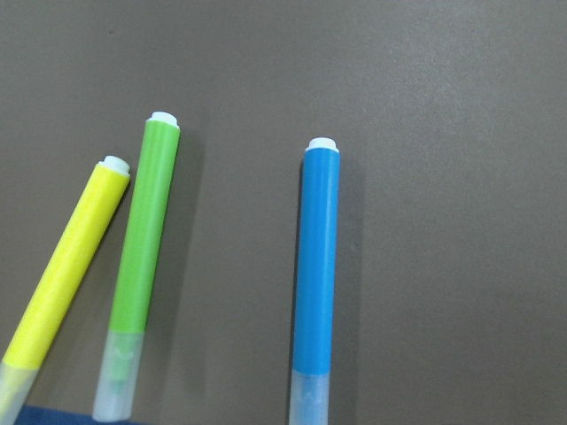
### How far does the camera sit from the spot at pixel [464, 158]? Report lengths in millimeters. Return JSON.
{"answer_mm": 184}

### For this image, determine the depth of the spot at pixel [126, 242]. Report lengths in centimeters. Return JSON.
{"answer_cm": 17.8}

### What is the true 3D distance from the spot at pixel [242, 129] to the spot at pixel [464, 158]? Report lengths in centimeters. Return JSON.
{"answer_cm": 10.3}

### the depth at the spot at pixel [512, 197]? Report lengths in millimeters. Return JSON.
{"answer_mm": 179}

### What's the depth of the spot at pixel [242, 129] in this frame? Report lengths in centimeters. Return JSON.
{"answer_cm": 19.5}

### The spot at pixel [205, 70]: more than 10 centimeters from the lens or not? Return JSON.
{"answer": true}

